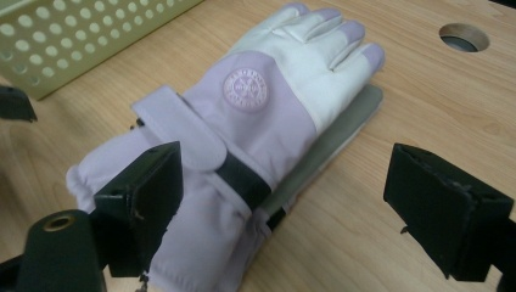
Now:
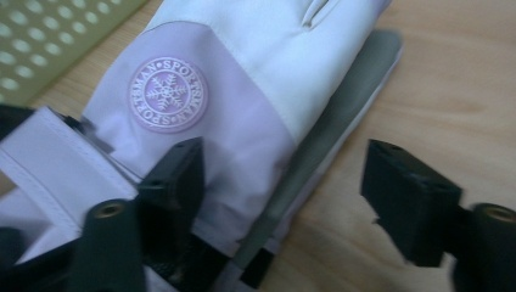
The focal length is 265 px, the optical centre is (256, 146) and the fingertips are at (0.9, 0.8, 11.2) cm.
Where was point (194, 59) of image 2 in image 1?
[263, 74]
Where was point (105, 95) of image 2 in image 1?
[204, 84]
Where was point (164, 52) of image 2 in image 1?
[248, 66]
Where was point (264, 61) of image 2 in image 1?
[303, 85]
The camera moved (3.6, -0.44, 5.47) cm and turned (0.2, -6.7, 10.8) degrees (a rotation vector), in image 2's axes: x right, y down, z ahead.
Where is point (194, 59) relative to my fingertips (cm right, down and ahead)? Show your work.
In image 1: (263, 74)
Lens distortion: small
Corrected for the turn = (263, 74) rotated by (-0.2, 6.7, -10.8) degrees = (280, 72)
Shift in x = 280 - 194 = 86 px
Pixels from centre = 280 - 256 = 24 px
Depth = (focal length * move right - pixels from centre * move ahead) / shift = (265 * 3.6 - 24 * 5.47) / 86 = (954 - 131.28) / 86 = 822.72 / 86 = 9.6 cm
Right of the camera = (x - centre x) * depth / focal length = (194 - 256) * 9.6 / 265 = -2.2 cm
Down from the camera = (y - centre y) * depth / focal length = (59 - 146) * 9.6 / 265 = -3.2 cm
Offset = (right, down, depth) - fingertips = (-2.2, -3.2, 9.6) - (0.9, 0.8, 11.2) = (-3.1, -4.0, -1.6) cm
Between the fingers? no
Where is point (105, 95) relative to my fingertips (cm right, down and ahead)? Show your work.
In image 1: (204, 84)
Lens distortion: small
Corrected for the turn = (204, 84) rotated by (-0.2, 6.7, -10.8) degrees = (225, 94)
Shift in x = 225 - 105 = 120 px
Pixels from centre = 225 - 256 = -31 px
Depth = (focal length * move right - pixels from centre * move ahead) / shift = (265 * 3.6 - (-31) * 5.47) / 120 = (954 - (-169.57)) / 120 = 1123.57 / 120 = 9.4 cm
Right of the camera = (x - centre x) * depth / focal length = (105 - 256) * 9.4 / 265 = -5.4 cm
Down from the camera = (y - centre y) * depth / focal length = (95 - 146) * 9.4 / 265 = -1.8 cm
Offset = (right, down, depth) - fingertips = (-5.4, -1.8, 9.4) - (0.9, 0.8, 11.2) = (-6.3, -2.6, -1.8) cm
Between the fingers? no
